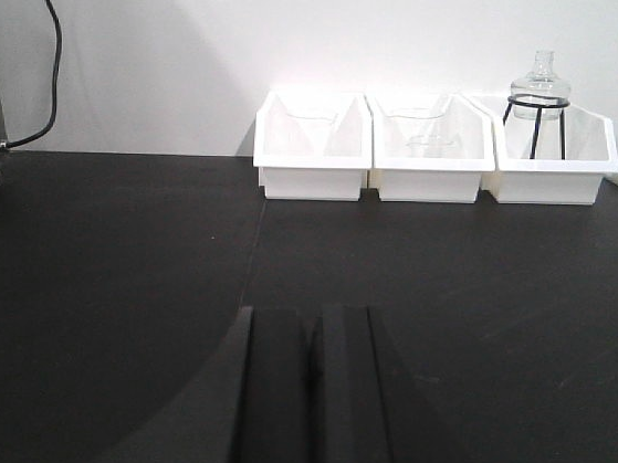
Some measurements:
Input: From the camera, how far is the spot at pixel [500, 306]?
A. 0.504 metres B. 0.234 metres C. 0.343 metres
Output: A. 0.504 metres
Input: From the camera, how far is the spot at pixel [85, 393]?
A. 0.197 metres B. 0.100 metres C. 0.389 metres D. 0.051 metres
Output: C. 0.389 metres
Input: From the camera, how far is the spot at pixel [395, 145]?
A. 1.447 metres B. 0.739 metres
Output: B. 0.739 metres
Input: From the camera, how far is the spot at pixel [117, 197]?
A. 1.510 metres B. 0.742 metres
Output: B. 0.742 metres
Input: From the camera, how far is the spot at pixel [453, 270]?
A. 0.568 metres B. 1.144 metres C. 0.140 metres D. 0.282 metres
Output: A. 0.568 metres
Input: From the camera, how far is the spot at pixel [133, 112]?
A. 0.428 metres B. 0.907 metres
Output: B. 0.907 metres
